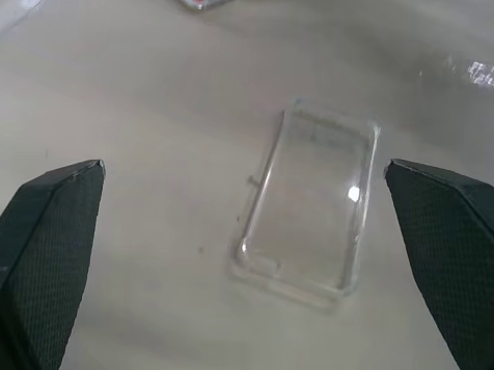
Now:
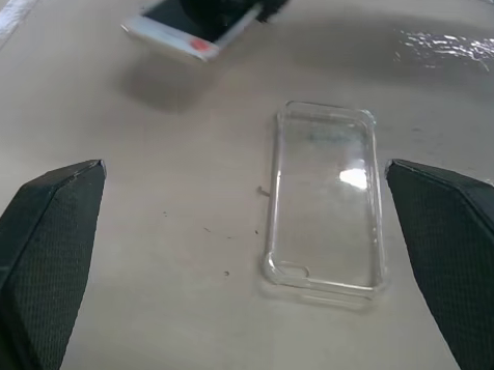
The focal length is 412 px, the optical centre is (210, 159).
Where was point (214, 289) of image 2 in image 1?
[185, 263]
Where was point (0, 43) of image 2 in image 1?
[37, 2]
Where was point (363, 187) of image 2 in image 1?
[353, 193]
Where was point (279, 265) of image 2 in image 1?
[252, 253]
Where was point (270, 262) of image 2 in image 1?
[243, 248]
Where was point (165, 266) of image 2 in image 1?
[143, 233]
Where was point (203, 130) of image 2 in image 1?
[209, 113]
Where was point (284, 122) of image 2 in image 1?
[290, 119]
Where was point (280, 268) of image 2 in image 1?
[253, 256]
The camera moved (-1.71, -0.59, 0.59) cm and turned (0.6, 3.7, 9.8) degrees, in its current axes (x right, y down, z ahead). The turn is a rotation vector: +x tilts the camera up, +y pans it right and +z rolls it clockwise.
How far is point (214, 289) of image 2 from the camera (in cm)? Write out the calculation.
Same point in image 1: (185, 263)
Lens distortion: small
With the camera's turn undone = (185, 263) rotated by (-0.6, -3.7, -9.8) degrees = (177, 273)
Disparity in x = 177 - 214 = -37 px
Pixels from centre = 177 - 210 = -33 px
Depth = (focal length * move right - pixels from centre * move ahead) / disparity = (412 * (-1.71) - (-33) * 0.59) / (-37) = (-704.52 - (-19.47)) / (-37) = -685.05 / (-37) = 18.5 cm
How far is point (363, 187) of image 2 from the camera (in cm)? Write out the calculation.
Same point in image 1: (353, 193)
Lens distortion: small
With the camera's turn undone = (353, 193) rotated by (-0.6, -3.7, -9.8) degrees = (328, 174)
Disparity in x = 328 - 363 = -35 px
Pixels from centre = 328 - 210 = 118 px
Depth = (focal length * move right - pixels from centre * move ahead) / disparity = (412 * (-1.71) - 118 * 0.59) / (-35) = (-704.52 - 69.62) / (-35) = -774.14 / (-35) = 22.1 cm
